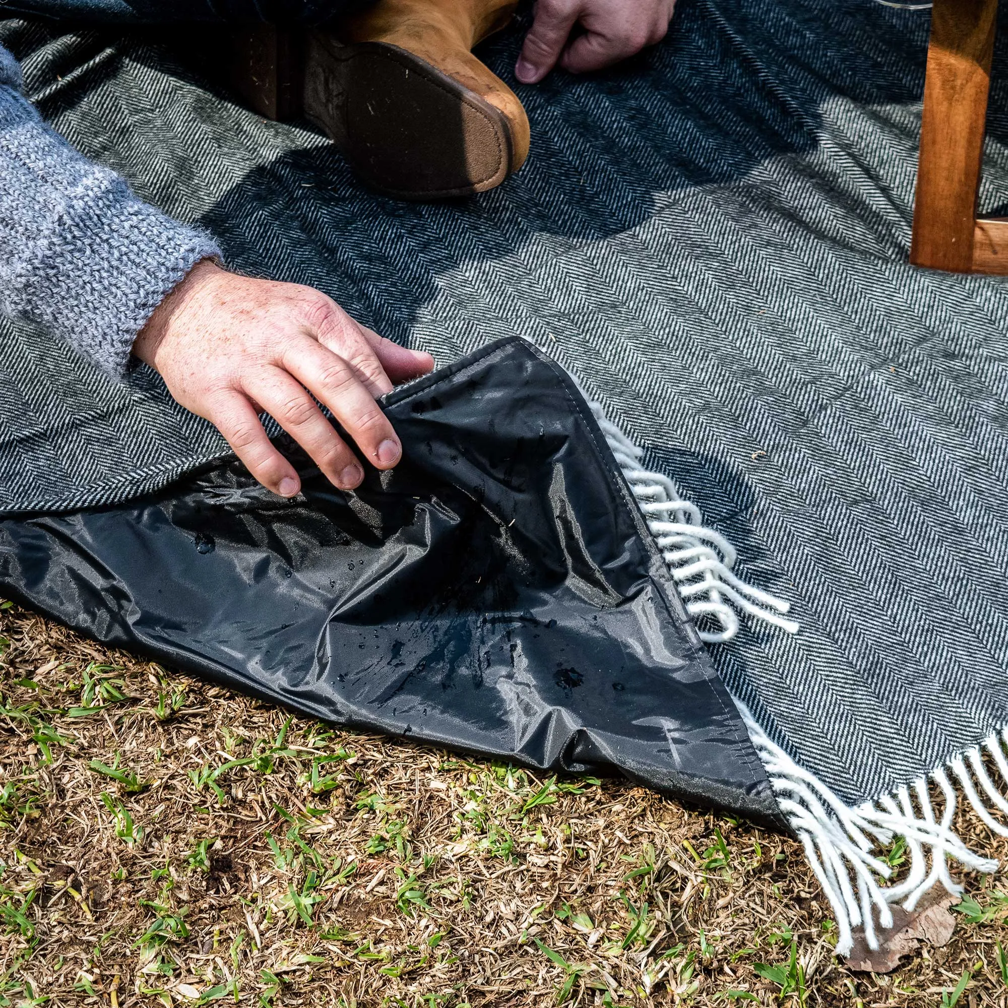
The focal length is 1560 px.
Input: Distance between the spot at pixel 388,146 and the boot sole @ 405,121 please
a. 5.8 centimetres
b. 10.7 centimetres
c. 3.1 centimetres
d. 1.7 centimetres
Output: c
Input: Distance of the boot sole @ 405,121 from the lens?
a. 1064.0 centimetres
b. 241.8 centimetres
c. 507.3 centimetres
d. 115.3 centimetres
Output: d
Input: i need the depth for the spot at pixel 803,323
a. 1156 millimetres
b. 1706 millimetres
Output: a
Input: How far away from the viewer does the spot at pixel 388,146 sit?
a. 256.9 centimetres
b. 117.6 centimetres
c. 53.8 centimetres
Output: b
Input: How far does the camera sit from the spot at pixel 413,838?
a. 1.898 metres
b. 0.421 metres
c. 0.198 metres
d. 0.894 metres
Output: d
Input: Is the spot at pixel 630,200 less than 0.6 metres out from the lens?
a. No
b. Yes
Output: a
